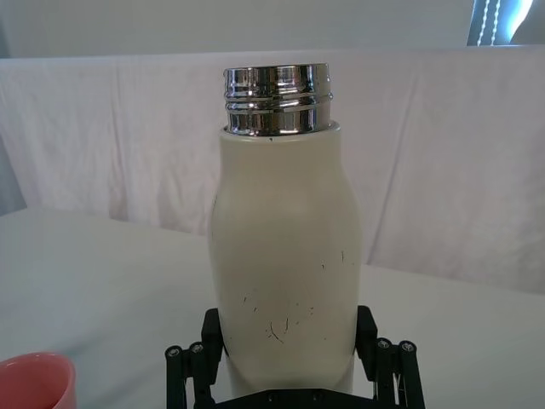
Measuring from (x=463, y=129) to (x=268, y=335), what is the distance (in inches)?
17.53

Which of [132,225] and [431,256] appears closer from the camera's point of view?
[431,256]

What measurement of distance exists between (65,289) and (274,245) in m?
0.434

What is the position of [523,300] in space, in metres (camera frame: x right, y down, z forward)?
(0.321, 0.117, 0.430)

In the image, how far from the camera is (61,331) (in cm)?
36.2

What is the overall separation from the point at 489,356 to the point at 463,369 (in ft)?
0.128

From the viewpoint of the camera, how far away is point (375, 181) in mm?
517

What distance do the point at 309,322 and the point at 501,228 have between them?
47.0 centimetres

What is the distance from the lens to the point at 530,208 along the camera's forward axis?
46.3 cm

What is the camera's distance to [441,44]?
62.4 centimetres

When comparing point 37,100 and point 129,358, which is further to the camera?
point 37,100

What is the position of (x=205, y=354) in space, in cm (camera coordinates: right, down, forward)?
(-3.1, 6.4, 14.9)

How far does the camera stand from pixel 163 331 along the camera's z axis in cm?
36.6

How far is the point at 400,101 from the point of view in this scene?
0.474 m

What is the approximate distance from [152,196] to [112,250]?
6.90 inches

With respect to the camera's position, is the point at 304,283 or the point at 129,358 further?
the point at 129,358

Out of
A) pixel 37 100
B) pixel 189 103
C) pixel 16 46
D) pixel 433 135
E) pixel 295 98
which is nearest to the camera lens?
pixel 295 98

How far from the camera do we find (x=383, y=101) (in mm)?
481

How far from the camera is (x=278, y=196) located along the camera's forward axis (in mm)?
117

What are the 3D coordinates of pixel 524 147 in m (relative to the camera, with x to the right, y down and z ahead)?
(0.333, -0.083, 0.444)

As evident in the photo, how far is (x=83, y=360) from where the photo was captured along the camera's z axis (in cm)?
32.5

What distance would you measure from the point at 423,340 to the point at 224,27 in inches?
28.29

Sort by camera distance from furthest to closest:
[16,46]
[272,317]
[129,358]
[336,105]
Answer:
[16,46] > [336,105] > [129,358] > [272,317]
